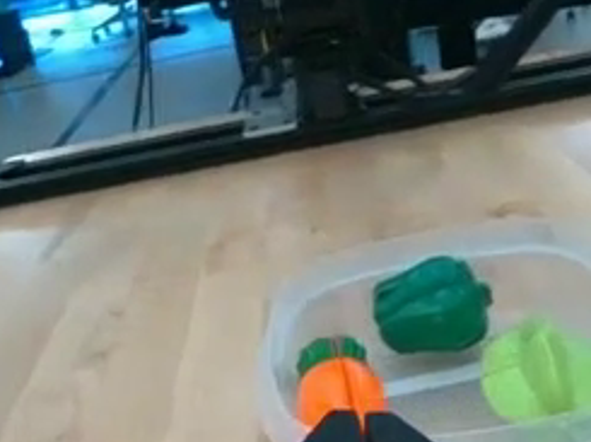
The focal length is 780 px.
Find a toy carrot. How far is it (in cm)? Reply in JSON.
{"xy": [338, 382], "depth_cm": 32.9}
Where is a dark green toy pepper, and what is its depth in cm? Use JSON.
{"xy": [435, 298], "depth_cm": 38.0}
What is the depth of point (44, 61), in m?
4.750
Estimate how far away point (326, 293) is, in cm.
47.6
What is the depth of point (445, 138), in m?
0.687
